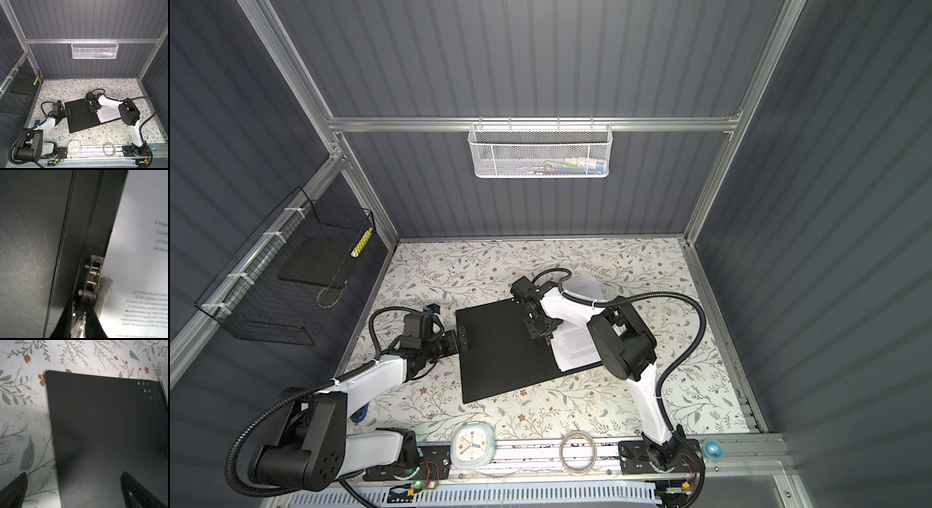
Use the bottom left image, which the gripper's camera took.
* **Wrist image vertical direction from the gripper axis for the folder @ <107, 426>:** up
* **TCP to the folder @ <107, 426> along tool axis:** 7.2 cm
* **lateral move to align with the folder @ <107, 426>:** right: 5.5 cm
